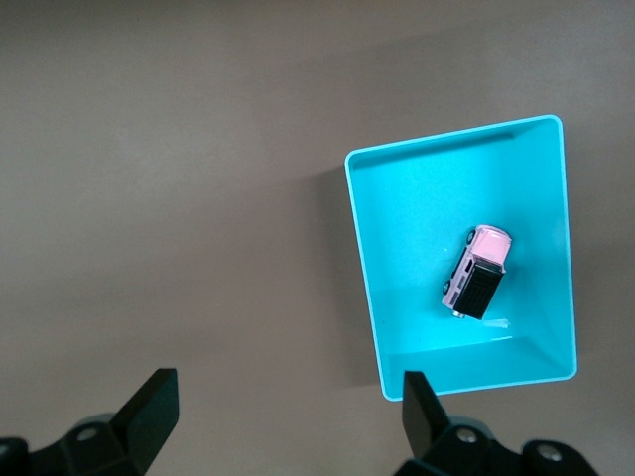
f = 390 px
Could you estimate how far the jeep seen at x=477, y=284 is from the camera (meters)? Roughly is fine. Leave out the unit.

0.50

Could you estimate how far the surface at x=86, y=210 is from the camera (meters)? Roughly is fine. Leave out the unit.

0.58

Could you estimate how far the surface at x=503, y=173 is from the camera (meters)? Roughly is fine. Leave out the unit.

0.52

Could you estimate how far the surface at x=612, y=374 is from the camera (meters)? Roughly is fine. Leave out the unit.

0.57

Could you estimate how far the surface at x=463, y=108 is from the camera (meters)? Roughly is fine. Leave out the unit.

0.52

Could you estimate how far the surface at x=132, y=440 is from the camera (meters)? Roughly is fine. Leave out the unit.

0.11

